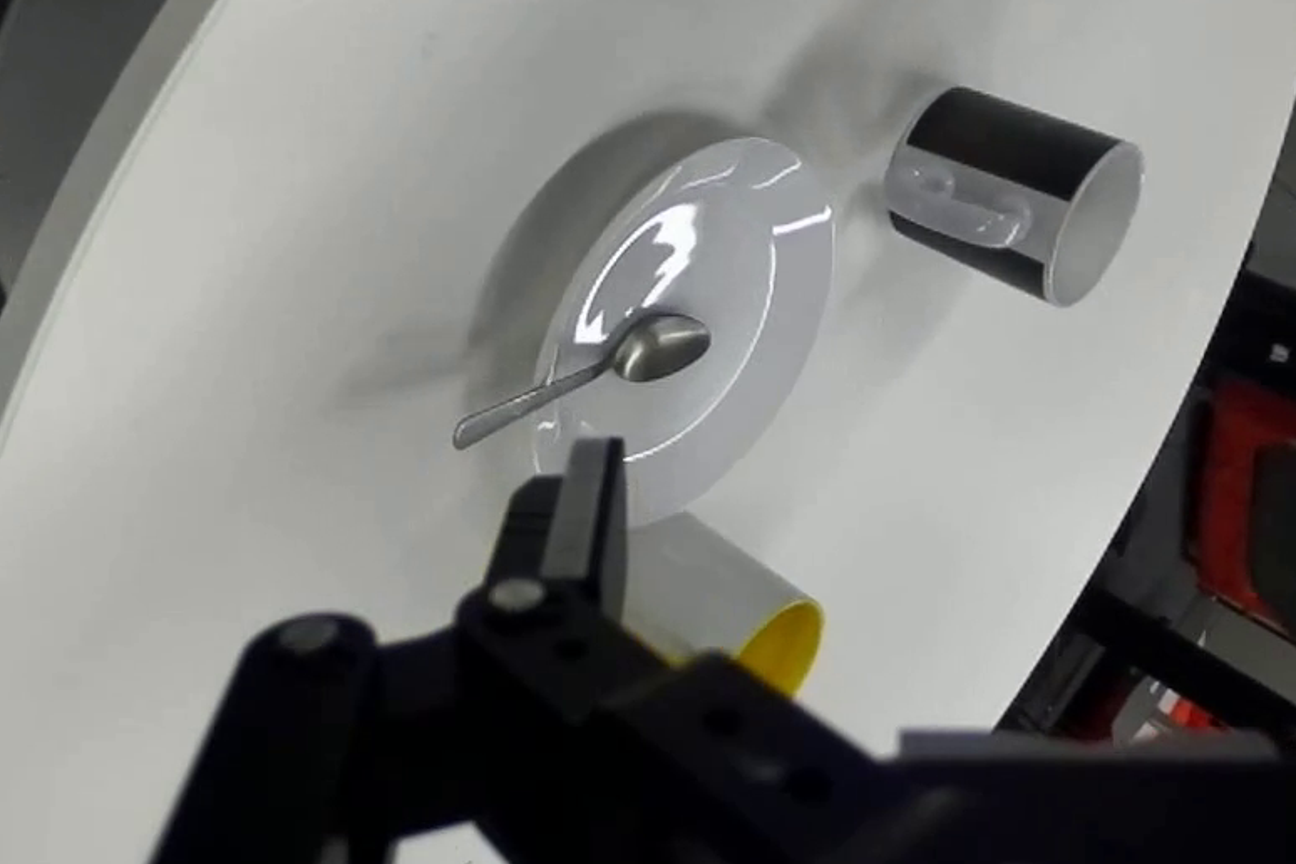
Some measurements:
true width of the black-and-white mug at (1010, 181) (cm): 8
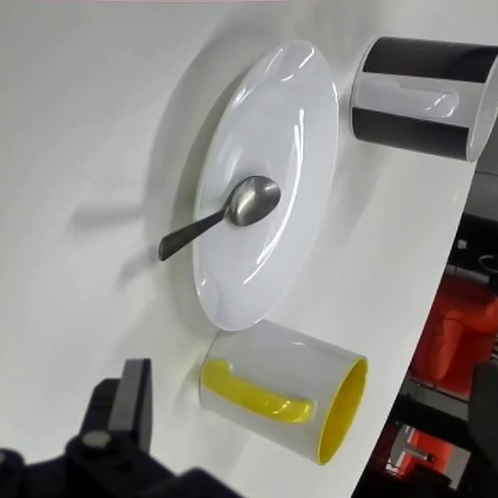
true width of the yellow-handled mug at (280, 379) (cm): 8
